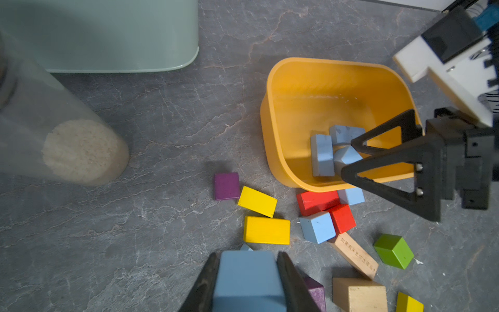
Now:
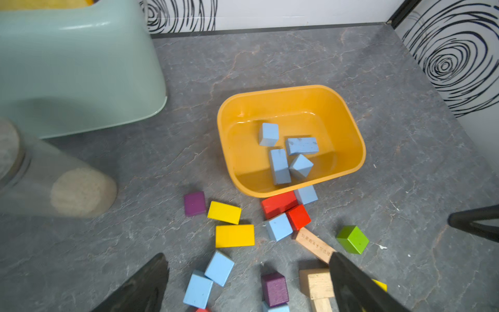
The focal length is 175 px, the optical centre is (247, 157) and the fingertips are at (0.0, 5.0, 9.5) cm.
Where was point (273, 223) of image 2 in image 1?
[315, 222]
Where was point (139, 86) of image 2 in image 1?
[172, 21]
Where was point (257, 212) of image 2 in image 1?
[292, 206]
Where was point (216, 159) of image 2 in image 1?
[250, 136]
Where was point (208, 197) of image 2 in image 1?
[239, 181]
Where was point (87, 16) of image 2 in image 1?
out of view
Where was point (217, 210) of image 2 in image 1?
[250, 197]
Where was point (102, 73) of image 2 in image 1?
out of view
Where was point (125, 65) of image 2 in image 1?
out of view
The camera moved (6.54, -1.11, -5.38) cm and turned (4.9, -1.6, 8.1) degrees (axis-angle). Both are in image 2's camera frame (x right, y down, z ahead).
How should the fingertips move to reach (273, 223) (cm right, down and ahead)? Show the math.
Match in image 1: (315, 222)
Lens distortion: small
Without the rotation = (315, 222) rotated by (-4.9, 1.6, -8.1) degrees = (333, 229)
Parallax in x = 333 - 273 = 60 px
Pixels from centre = 333 - 247 = 86 px
Depth = (focal length * move right - pixels from centre * move ahead) / parallax = (175 * 6.54 - 86 * (-5.38)) / 60 = (1144.5 - (-462.68)) / 60 = 1607.18 / 60 = 26.8 cm
Right of the camera: about 3.9 cm
Down from the camera: about 9.4 cm
Offset = (right, down, depth) - fingertips = (3.9, 9.4, 26.8) - (0.0, 5.0, 9.5) = (3.9, 4.4, 17.3) cm
Between the fingers? no
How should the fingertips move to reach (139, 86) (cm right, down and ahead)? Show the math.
Match in image 1: (172, 21)
Lens distortion: small
Without the rotation = (172, 21) rotated by (-4.9, 1.6, -8.1) degrees = (166, 55)
Parallax in y = 55 - 86 = -31 px
Pixels from centre = 55 - 157 = -102 px
Depth = (focal length * move down - pixels from centre * move ahead) / parallax = (175 * (-1.11) - (-102) * (-5.38)) / (-31) = (-194.25 - 548.76) / (-31) = -743.01 / (-31) = 24.0 cm
Right of the camera: about -15.0 cm
Down from the camera: about -9.1 cm
Offset = (right, down, depth) - fingertips = (-15.0, -9.1, 24.0) - (0.0, 5.0, 9.5) = (-15.0, -14.1, 14.5) cm
Between the fingers? no
